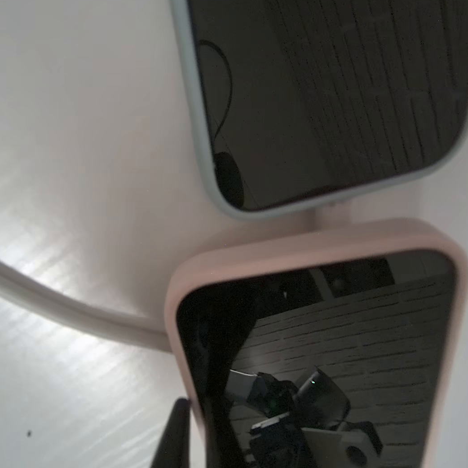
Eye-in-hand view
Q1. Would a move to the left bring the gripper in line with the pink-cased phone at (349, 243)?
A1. Nope

